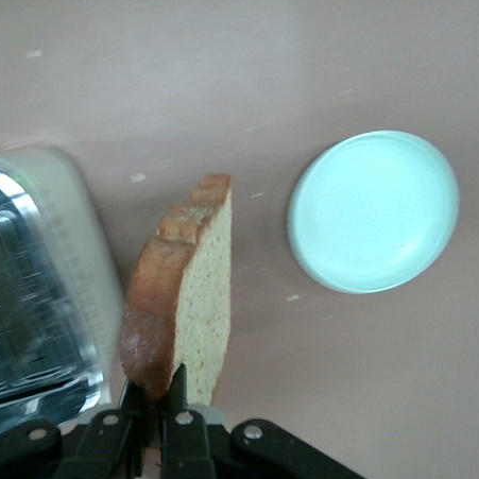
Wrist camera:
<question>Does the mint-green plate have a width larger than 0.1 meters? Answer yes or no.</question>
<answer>Yes</answer>
